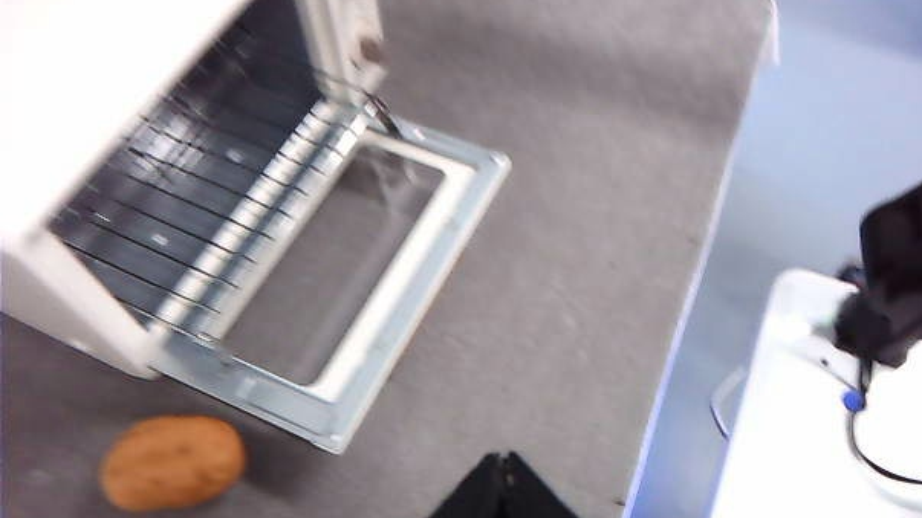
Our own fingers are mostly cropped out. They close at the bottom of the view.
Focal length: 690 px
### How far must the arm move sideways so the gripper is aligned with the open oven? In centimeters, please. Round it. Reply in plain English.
That's 25 cm left.

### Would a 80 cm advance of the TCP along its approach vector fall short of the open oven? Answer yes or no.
no

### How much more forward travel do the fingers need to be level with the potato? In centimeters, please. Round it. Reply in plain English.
About 31 cm.

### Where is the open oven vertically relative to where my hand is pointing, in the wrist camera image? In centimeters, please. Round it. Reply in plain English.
Just 9 cm up.

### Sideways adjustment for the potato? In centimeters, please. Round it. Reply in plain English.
Something like 22 cm left.

